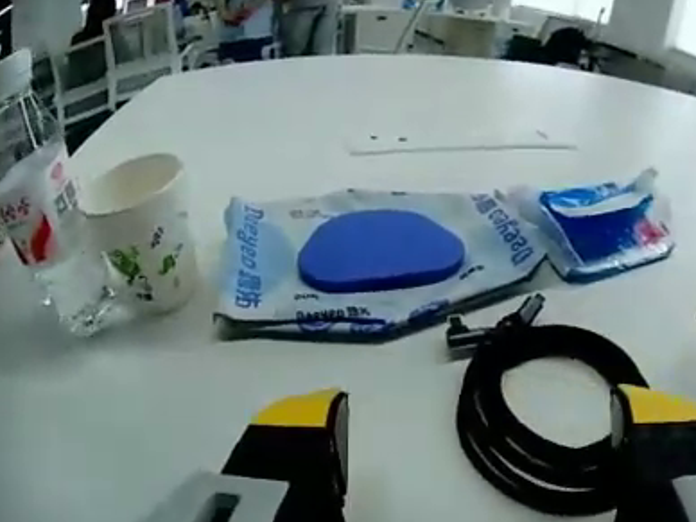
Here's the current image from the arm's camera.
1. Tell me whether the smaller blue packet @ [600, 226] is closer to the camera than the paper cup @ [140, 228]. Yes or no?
no
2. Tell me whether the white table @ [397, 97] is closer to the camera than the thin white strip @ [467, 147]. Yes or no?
no
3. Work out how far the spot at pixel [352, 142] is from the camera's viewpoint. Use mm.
I'd estimate 423mm.
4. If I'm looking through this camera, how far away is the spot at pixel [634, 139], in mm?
Looks like 464mm.
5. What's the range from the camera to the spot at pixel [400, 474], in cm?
Maybe 15cm.
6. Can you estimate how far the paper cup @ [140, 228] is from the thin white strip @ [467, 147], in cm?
Roughly 35cm in a straight line.
